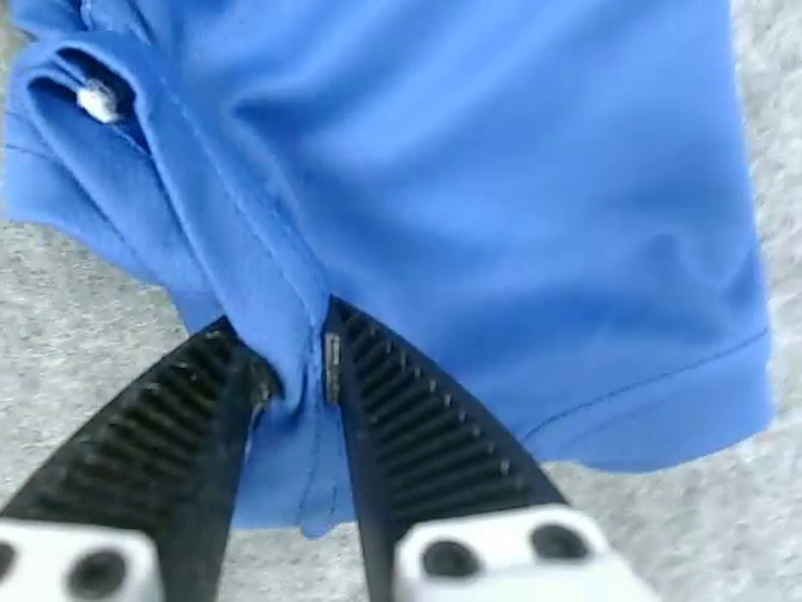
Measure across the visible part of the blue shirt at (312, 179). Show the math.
Real span ≈ 15.7 cm
Opposite edges: (11, 216), (741, 128)
Apparent span = √((741 - 11)² + (216 - 128)²) = 735 px
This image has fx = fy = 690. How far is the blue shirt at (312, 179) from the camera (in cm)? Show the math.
Depth = focal length × real span / apparent span = 690 × 15.7 / 735 = 14.7 cm
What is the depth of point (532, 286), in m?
0.166
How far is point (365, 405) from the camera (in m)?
0.107
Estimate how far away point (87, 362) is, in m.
0.185
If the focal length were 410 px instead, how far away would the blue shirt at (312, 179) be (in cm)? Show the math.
Depth = focal length × real span / apparent span = 410 × 15.7 / 735 = 8.8 cm
